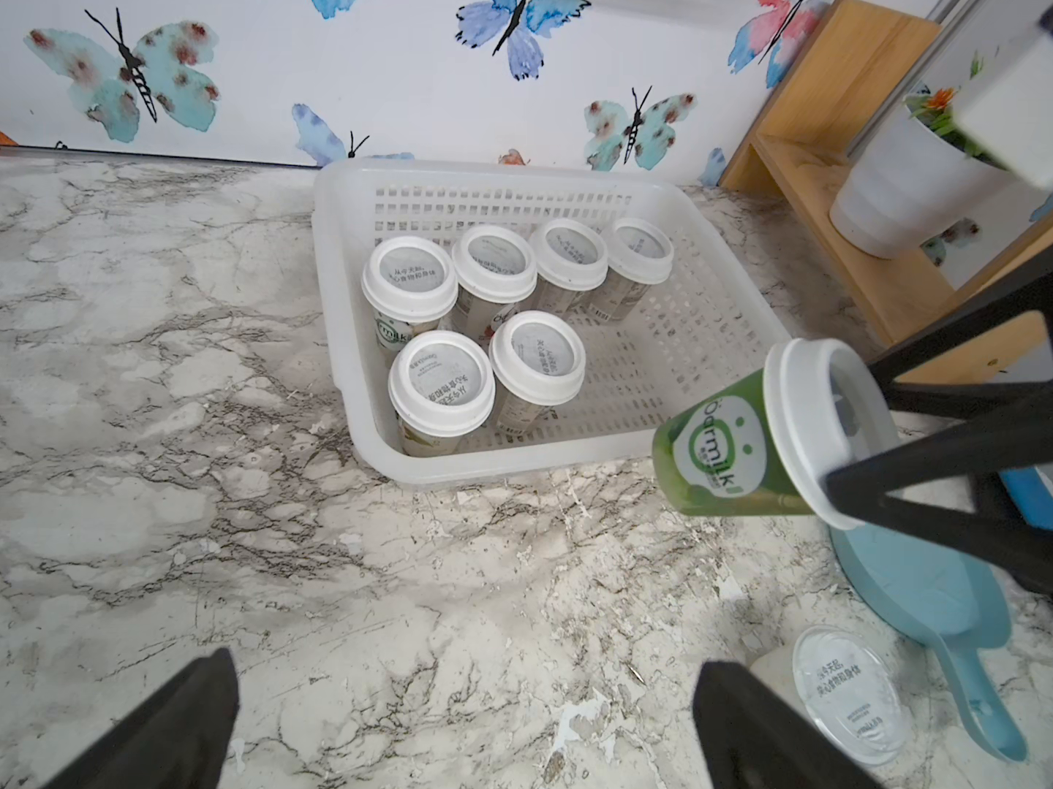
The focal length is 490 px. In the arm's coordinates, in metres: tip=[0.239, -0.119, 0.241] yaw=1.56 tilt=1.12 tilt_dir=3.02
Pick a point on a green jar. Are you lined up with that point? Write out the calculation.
Green jar: at (718, 452)
Spot straight below the gripper: (371, 756)
Gap right in the image ~ 0.114 m
Gap up in the image ~ 0.087 m
Image right, in the arm's axes = (cos(yaw), sin(yaw)) = (cos(1.56), sin(1.56)) = (0.011, 1.000)
Image up, in the arm's axes = (-sin(yaw), cos(yaw)) = (-1.000, 0.011)
Move = gap right * image right + gap up * image up = 0.114 * (0.011, 1.000) + 0.087 * (-1.000, 0.011) = (-0.086, 0.115) m
New position = tip + move = (0.239, -0.119) + (-0.086, 0.115) = (0.153, -0.004) m
Distance to move = sqrt((-0.086)**2 + 0.115**2) = 0.144 m
Lined up (within 0.02 m)? 0.144 >= 0.02, so no
